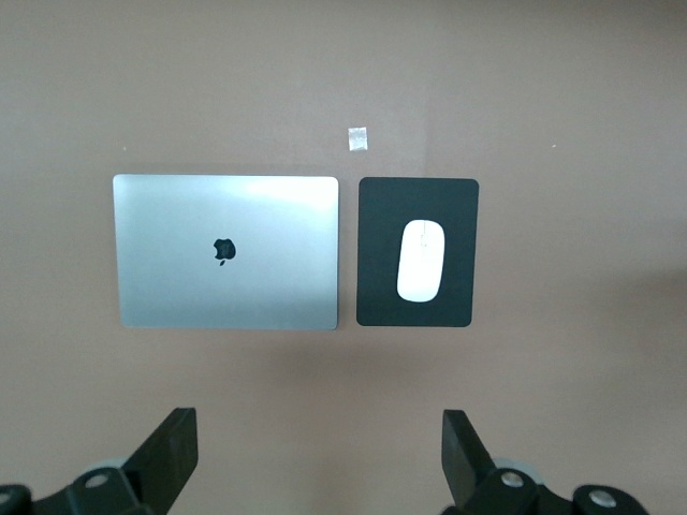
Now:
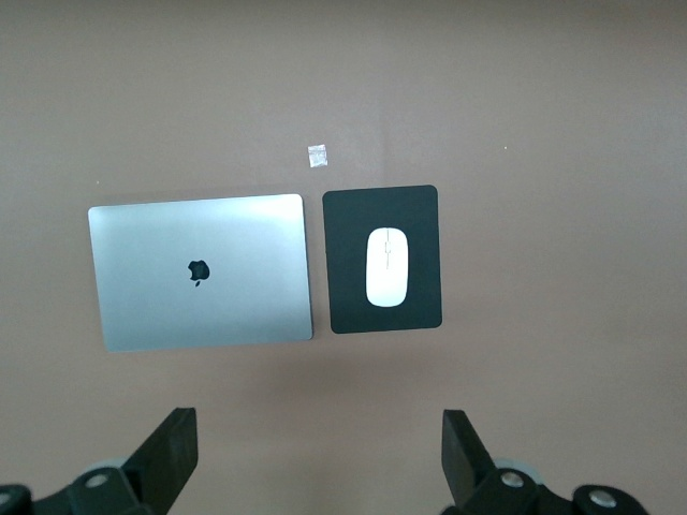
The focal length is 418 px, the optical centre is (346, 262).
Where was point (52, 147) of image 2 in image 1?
[79, 108]
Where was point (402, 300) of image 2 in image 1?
[432, 297]
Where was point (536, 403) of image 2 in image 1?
[559, 412]
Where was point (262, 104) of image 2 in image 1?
[304, 80]
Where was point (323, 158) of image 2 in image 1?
[363, 141]
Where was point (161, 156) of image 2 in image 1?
[194, 126]
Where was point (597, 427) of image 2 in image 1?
[619, 441]
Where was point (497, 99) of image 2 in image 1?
[551, 94]
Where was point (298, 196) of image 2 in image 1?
[334, 180]
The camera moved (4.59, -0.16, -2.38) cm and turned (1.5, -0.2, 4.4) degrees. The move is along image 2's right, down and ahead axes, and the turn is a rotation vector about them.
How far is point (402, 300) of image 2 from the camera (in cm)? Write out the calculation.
In image 1: (432, 297)
Lens distortion: small
Without the rotation = (432, 297) rotated by (-1.5, 0.2, -4.4) degrees = (437, 301)
Disparity in x = 437 - 402 = 35 px
Pixels from centre = 437 - 346 = 91 px
Depth = (focal length × move right - pixels from centre × move ahead) / disparity = (418 × 4.59 - 91 × (-2.38)) / 35 = (1918.62 - (-216.58)) / 35 = 2135.2 / 35 = 61.0 cm
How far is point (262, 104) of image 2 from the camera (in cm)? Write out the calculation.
In image 1: (304, 80)
Lens distortion: small
Without the rotation = (304, 80) rotated by (-1.5, 0.2, -4.4) degrees = (293, 97)
Disparity in x = 293 - 262 = 31 px
Pixels from centre = 293 - 346 = -53 px
Depth = (focal length × move right - pixels from centre × move ahead) / disparity = (418 × 4.59 - (-53) × (-2.38)) / 31 = (1918.62 - 126.14) / 31 = 1792.48 / 31 = 57.8 cm
